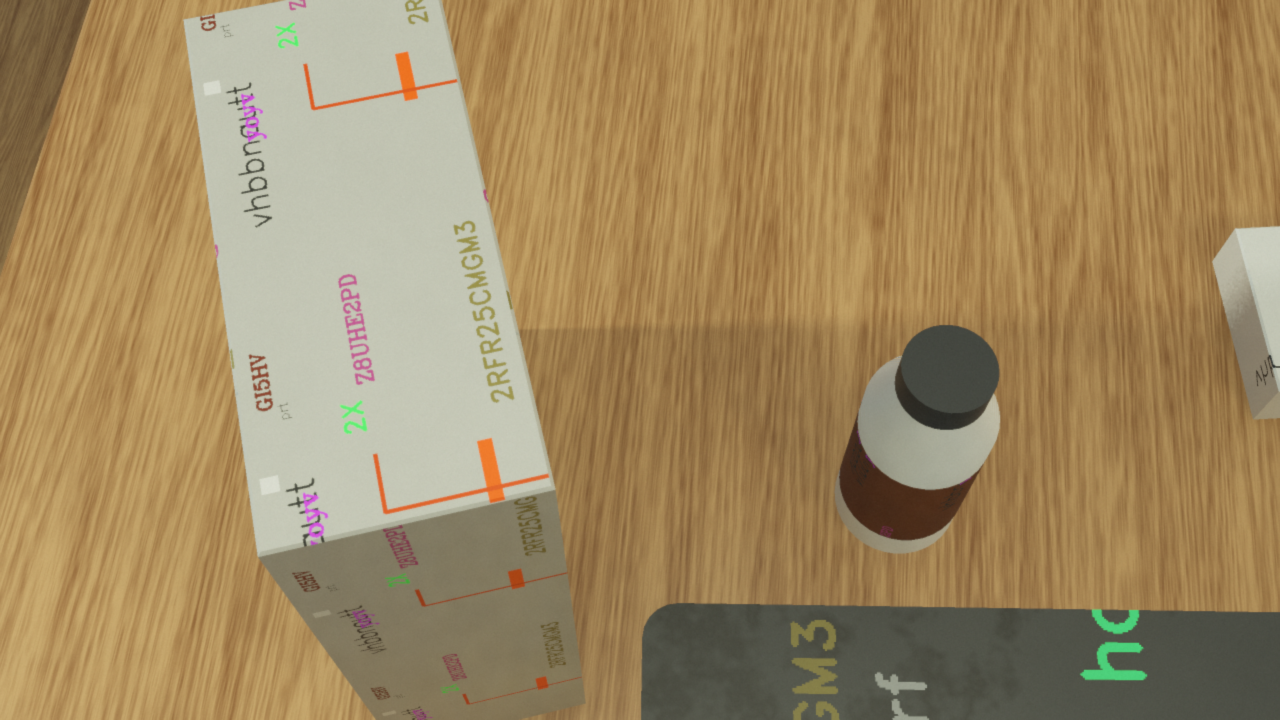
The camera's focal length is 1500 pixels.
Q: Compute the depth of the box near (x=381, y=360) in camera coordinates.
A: Roughly 349 millimeters.
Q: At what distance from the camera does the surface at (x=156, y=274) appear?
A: Roughly 599 millimeters.
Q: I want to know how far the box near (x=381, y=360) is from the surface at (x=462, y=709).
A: Roughly 182 millimeters.
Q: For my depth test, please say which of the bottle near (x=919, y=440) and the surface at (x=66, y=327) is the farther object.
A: The surface at (x=66, y=327).
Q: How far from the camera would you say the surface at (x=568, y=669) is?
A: Roughly 477 millimeters.
